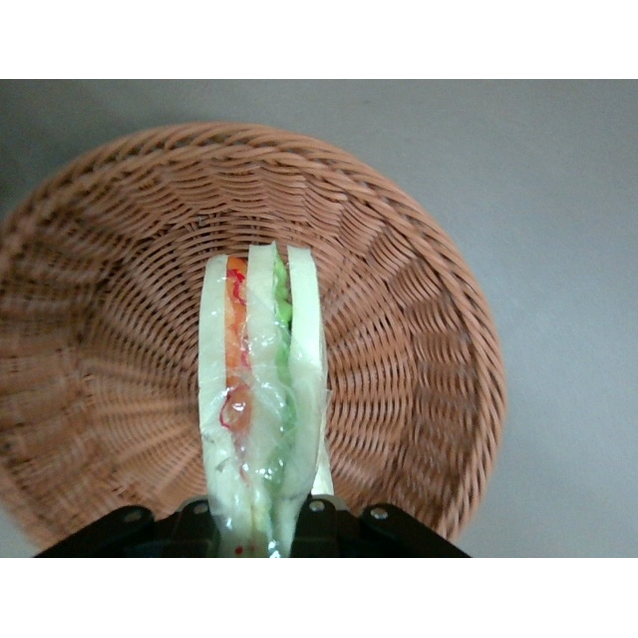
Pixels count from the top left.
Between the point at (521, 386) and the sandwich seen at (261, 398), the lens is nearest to the sandwich seen at (261, 398).
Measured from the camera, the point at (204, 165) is 192 millimeters away.
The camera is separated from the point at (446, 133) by 227 millimeters.
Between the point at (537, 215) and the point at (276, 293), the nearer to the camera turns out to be the point at (276, 293).
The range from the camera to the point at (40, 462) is 233 millimeters.
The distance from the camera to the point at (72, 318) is 236 millimeters.
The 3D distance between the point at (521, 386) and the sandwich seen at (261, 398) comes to 212 millimeters.
